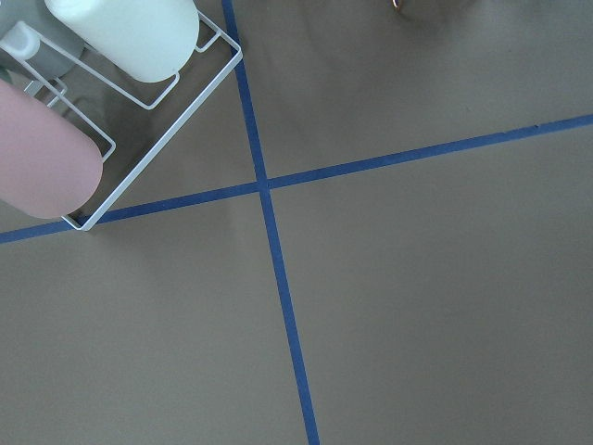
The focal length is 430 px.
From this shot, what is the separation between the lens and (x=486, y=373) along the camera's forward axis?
1.294ft

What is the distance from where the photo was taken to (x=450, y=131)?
412 mm

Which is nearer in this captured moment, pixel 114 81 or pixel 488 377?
pixel 488 377

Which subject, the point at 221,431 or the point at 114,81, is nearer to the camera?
the point at 221,431

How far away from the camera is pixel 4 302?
1.332 ft

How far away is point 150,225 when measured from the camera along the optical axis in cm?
41.0

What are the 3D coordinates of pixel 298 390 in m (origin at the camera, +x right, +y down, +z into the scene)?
(0.002, 0.152, 0.396)

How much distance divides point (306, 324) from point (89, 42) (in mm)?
285

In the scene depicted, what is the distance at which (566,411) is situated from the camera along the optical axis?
0.391 m

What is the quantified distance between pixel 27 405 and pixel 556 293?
1.648 ft

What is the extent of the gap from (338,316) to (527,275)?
0.180 meters

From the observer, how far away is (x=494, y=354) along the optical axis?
396mm

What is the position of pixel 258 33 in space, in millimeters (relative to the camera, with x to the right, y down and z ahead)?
(-38, -187, 422)

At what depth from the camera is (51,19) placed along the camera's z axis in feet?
0.974

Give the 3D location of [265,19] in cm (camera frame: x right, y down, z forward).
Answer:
(-3.1, -20.2, 42.3)

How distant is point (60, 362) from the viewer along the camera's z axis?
40.1 cm

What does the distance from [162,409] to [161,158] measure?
0.234m

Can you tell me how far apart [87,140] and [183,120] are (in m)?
0.097

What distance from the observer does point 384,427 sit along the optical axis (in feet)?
1.287

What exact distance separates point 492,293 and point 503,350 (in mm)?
53
